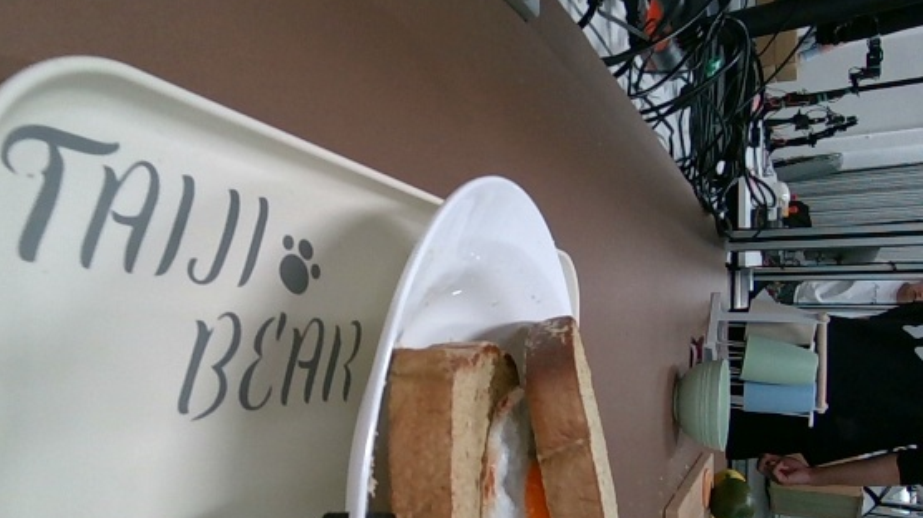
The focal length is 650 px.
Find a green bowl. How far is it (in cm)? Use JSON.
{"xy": [703, 390], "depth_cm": 80.5}
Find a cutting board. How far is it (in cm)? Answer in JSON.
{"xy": [684, 512], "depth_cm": 82.3}
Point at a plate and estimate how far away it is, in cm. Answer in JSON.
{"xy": [485, 274], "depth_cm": 25.7}
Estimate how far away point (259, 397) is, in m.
0.20
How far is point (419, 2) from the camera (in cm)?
29.0
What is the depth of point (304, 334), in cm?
22.0
